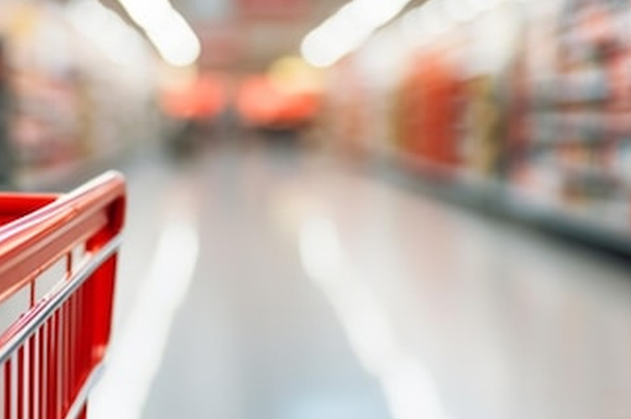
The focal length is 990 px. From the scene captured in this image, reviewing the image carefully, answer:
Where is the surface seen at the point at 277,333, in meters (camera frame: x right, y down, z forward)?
(-0.20, 0.65, 5.23)

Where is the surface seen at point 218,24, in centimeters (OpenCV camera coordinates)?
(-196, -374, 1980)

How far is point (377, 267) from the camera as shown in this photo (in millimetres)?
7667

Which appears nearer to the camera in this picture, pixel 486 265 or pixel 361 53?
pixel 486 265

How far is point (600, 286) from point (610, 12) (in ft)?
8.47

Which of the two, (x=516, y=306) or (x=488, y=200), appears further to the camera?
(x=488, y=200)

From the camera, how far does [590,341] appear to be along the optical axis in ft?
16.7

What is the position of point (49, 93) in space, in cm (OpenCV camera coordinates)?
(-376, -165, 1381)

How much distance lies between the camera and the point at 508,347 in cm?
496

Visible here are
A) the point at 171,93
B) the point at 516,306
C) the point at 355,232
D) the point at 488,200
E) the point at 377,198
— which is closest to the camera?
the point at 516,306

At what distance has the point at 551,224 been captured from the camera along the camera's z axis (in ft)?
32.8

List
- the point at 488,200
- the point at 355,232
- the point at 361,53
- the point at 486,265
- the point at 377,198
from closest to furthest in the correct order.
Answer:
the point at 486,265 < the point at 355,232 < the point at 488,200 < the point at 377,198 < the point at 361,53

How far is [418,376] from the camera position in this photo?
14.3 feet

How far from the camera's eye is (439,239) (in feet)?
31.5

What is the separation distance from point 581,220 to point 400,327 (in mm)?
3631

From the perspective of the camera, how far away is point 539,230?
10.4m

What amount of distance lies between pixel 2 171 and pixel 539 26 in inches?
222

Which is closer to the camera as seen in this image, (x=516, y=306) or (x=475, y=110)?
(x=516, y=306)

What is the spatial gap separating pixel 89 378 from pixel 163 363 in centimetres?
268

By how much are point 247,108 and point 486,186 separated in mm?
34292

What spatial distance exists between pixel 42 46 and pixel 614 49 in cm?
795

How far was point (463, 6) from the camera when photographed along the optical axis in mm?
14371

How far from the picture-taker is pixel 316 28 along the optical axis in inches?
1100
